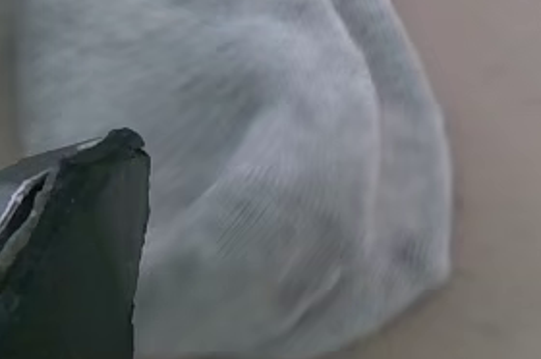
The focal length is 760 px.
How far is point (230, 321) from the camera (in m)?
0.151
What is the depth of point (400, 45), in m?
0.206
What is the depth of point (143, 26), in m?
0.189
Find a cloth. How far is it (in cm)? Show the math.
Position in the image: (205, 6)
Endpoints: (24, 142), (395, 15)
Size in pixels = sqrt((395 - 24)**2 + (142 - 15)**2) = 392 px
Actual size ~ 10.2 cm
Distance = focal length * actual size / size in pixels = 760 * 10.2 / 392 = 19.8 cm
